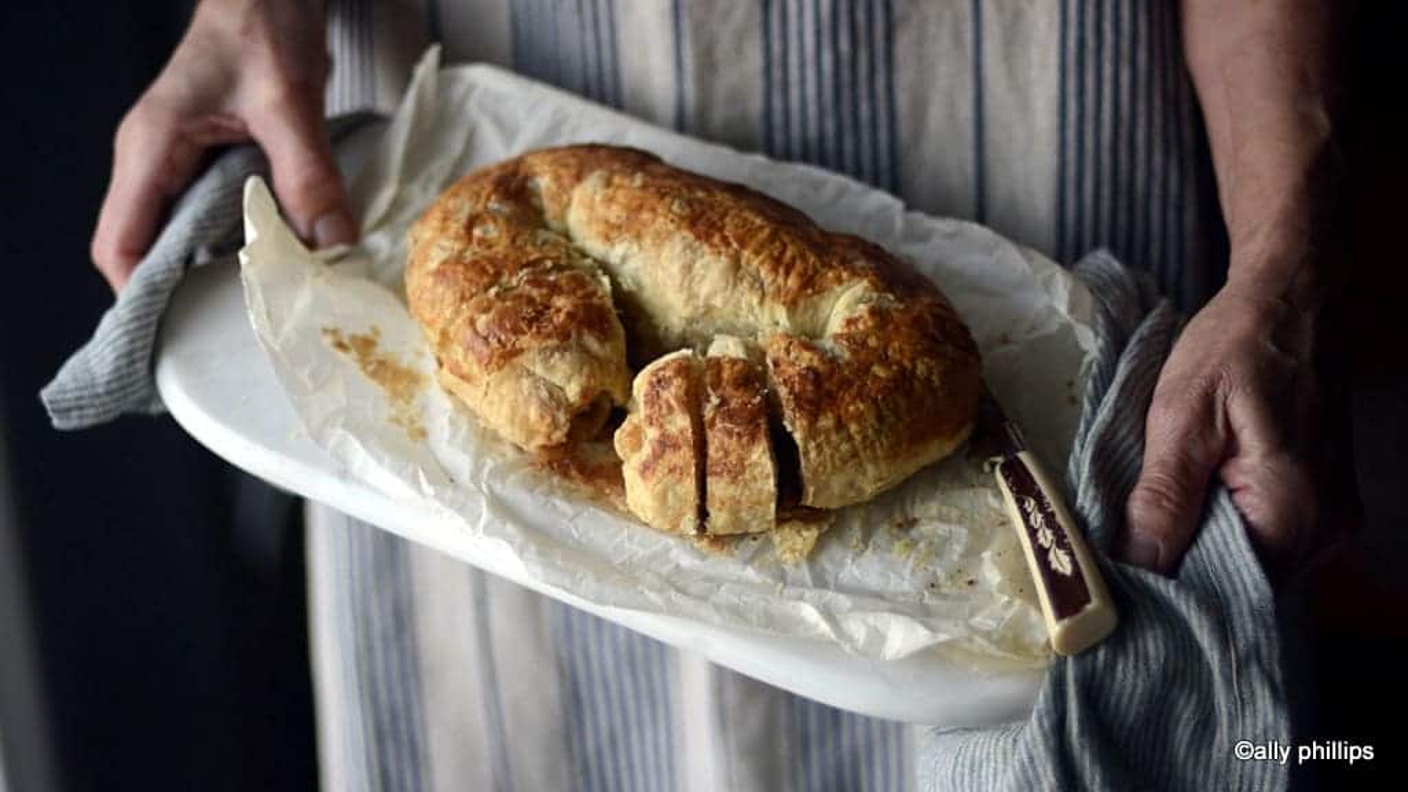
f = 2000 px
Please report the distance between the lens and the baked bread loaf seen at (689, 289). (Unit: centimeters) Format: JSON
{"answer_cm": 108.8}
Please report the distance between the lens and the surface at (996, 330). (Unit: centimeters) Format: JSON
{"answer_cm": 115.8}
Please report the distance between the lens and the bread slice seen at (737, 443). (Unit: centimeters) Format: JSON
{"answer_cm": 100.9}
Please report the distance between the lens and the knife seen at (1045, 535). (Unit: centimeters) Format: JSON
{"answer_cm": 98.9}
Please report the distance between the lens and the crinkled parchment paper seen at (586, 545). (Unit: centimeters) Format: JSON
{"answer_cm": 104.0}
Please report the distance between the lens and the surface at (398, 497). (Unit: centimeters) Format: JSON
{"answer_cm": 106.5}
